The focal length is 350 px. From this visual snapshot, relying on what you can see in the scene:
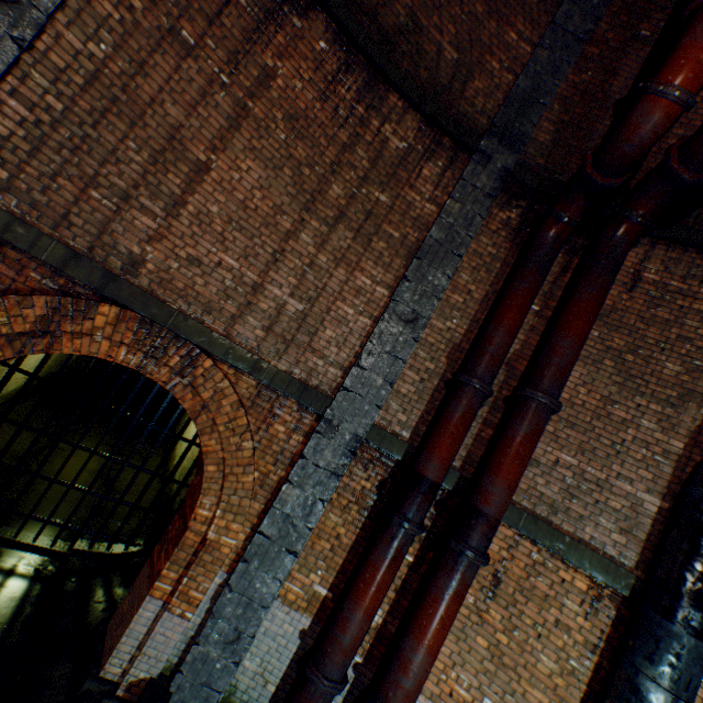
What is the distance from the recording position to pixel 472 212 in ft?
18.5

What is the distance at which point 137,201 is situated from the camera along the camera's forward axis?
4262 mm

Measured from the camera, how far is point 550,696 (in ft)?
13.9

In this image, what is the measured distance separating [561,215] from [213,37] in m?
5.15

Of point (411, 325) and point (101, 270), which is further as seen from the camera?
point (411, 325)

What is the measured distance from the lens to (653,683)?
3.56m

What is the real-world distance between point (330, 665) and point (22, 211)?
244 inches

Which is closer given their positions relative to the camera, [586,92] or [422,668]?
[422,668]

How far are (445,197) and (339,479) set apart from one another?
15.7 ft

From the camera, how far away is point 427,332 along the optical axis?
18.2 ft

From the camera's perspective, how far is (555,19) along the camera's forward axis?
19.0ft

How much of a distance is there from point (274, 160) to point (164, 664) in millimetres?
6912

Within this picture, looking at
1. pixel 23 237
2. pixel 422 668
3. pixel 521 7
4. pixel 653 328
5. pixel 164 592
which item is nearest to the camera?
pixel 23 237

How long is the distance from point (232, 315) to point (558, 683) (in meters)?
6.19

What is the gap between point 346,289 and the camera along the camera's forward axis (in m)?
5.41

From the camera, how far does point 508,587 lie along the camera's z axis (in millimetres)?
4703

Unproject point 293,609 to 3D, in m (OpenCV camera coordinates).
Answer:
(-0.81, 3.61, 4.92)

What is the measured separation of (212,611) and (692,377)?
7.24 meters

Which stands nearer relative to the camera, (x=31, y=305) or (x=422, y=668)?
(x=31, y=305)

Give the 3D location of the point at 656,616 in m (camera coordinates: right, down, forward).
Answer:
(3.26, 2.84, 3.76)

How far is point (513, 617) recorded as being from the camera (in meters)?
4.59

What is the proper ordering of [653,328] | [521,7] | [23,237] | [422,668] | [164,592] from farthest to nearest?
1. [521,7]
2. [653,328]
3. [164,592]
4. [422,668]
5. [23,237]

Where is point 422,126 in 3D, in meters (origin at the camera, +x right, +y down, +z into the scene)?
(1.17, -3.70, 5.79)
